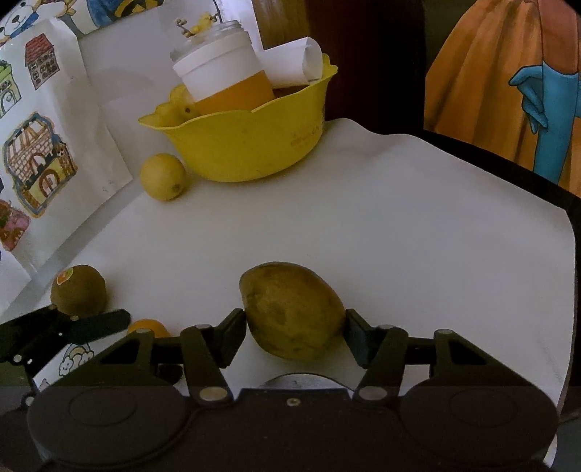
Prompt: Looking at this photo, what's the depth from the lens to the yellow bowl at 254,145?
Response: 22.6 cm

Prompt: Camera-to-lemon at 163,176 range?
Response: 26.5 cm

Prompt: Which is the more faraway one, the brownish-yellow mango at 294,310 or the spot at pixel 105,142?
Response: The spot at pixel 105,142

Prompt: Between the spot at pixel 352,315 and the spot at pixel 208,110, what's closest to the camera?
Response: The spot at pixel 352,315

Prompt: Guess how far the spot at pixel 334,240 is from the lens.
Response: 21.5 cm

